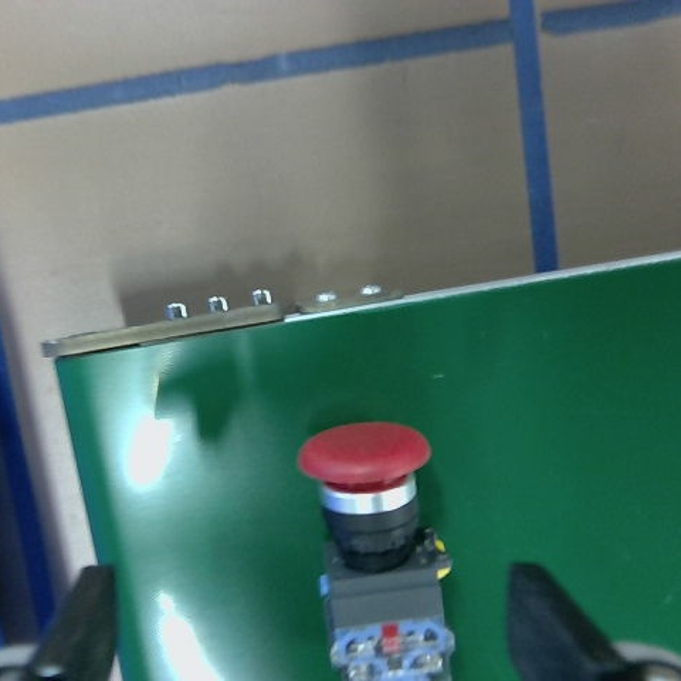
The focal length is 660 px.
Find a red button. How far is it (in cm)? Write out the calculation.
Pixel: (356, 457)
Opposite edges: (300, 457), (429, 457)
Span in pixels = 429 - 300 = 129 px
Real span: about 4.2 cm
Depth = focal length * real span / span in pixels = 660 * 4.2 / 129 = 21.5 cm
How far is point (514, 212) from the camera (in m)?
0.28
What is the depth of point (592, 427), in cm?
21.8
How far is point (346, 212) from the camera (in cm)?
27.7
